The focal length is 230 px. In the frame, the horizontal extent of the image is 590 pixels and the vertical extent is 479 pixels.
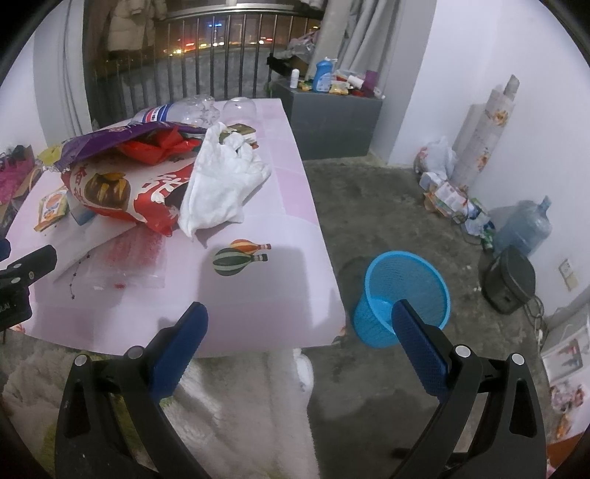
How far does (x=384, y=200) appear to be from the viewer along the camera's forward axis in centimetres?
106.1

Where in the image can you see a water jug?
(523, 228)

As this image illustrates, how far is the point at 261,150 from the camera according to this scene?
0.32 metres

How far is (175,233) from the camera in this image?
218mm

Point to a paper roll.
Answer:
[486,125]

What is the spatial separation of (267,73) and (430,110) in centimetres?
167.2

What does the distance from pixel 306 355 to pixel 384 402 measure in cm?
27.9

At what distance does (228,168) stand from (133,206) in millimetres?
106

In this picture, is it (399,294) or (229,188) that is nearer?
(229,188)

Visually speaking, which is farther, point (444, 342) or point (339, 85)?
point (339, 85)

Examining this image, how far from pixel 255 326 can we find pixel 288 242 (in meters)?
0.09

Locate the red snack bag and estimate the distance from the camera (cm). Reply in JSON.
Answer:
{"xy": [122, 192], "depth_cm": 13.4}

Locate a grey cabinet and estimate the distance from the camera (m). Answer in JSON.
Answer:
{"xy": [332, 118], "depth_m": 1.030}

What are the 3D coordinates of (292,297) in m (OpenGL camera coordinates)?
(-0.008, -0.046, -0.195)

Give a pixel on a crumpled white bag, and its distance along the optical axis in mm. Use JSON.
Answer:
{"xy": [221, 184], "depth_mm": 191}

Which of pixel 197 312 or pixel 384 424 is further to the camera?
pixel 384 424

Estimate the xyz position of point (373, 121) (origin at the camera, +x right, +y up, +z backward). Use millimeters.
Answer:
(418, 716, -1131)

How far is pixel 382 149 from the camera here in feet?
4.24

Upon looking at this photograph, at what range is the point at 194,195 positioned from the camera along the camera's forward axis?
163mm

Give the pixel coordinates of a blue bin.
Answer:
(401,294)

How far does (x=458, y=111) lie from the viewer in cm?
102.5

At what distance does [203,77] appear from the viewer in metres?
1.65

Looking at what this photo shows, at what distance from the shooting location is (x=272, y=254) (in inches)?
8.64
